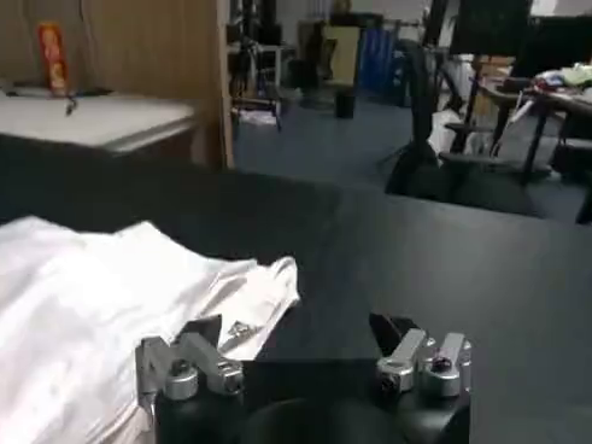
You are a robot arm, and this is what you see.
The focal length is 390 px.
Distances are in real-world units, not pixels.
How long would a straight line from the point at (453, 279) to the point at (94, 85) be?
Answer: 163.6 centimetres
Compare the point at (94, 85) with the point at (453, 279): which one is closer to the camera?
Answer: The point at (453, 279)
Estimate, in the real 3D scene, the distance from the point at (177, 262) to the point at (418, 71).
Answer: 147.5 centimetres
What's the spatial distance between the point at (200, 116) and the point at (321, 354)?
Answer: 107.6 centimetres
i need the depth for the point at (177, 262)
Answer: 34.6 centimetres
Estimate depth: the point at (321, 354).
Answer: 28.4 centimetres
Which one is deeper in the image, the point at (200, 116) or the point at (418, 71)?
Answer: The point at (418, 71)
